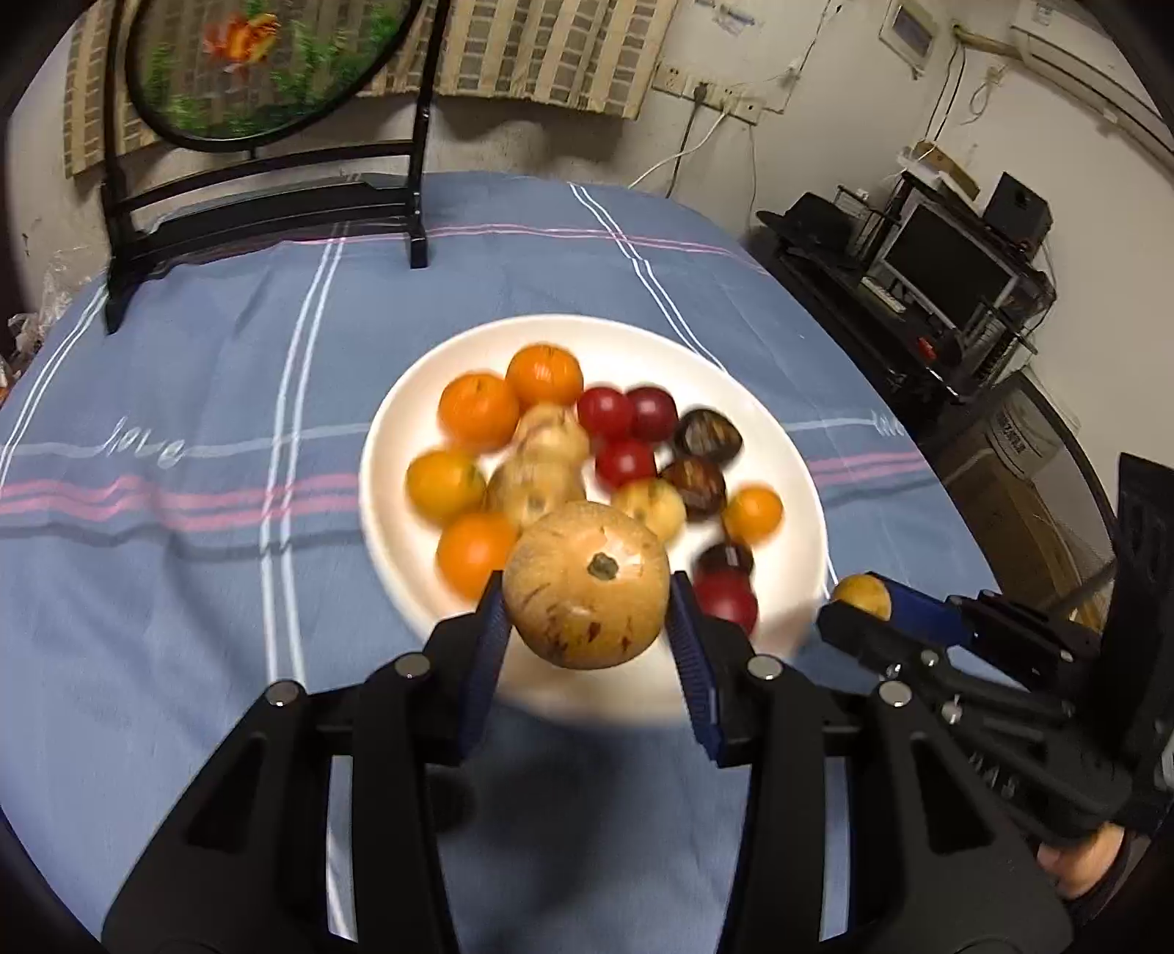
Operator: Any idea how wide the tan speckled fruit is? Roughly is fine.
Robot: 0.04 m.
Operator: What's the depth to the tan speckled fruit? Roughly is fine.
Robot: 0.10 m.
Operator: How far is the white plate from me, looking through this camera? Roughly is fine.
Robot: 0.29 m.
